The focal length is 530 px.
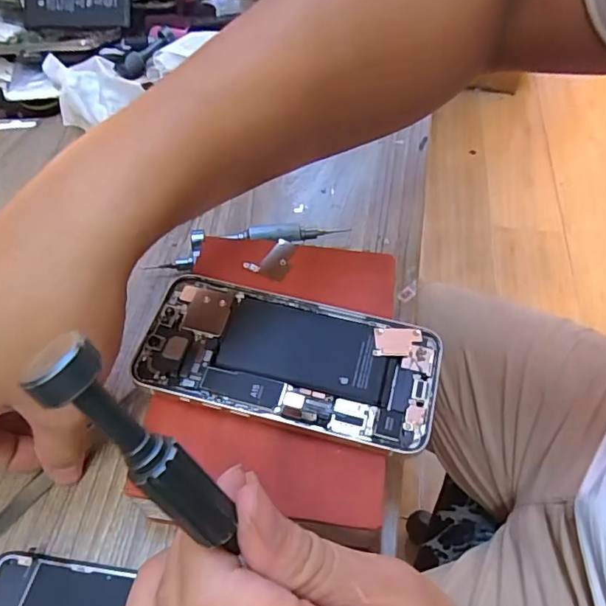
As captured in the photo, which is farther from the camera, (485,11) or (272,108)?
(485,11)

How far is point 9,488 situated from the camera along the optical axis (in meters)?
0.26

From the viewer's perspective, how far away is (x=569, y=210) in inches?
58.60

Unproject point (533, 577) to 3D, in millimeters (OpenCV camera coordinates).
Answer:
(176, 211, 385)

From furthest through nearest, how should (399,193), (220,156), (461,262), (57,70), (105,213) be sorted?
1. (461,262)
2. (57,70)
3. (399,193)
4. (220,156)
5. (105,213)

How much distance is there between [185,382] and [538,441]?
355 mm

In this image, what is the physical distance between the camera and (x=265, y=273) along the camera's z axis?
0.997 feet

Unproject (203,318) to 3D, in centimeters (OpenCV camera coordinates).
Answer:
(-5.2, 0.9, 27.2)

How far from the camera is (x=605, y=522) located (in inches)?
13.71

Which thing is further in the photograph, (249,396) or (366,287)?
(366,287)

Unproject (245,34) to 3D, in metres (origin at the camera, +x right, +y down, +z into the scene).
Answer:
(-0.024, -0.108, 0.228)

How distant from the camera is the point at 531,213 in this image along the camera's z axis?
1.50m

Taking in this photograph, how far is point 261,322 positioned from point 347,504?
10.2cm

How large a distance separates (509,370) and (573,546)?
16.4 cm

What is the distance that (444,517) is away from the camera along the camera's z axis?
54.1cm

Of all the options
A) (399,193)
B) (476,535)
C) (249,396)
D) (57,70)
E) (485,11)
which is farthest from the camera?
(476,535)

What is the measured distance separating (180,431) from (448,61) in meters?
0.23

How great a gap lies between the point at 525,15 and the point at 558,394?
0.32m

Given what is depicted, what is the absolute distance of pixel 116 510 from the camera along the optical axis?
0.841 ft

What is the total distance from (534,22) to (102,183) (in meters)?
0.22

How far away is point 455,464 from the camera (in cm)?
53.3

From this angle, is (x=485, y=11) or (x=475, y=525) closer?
(x=485, y=11)

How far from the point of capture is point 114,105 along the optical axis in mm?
449
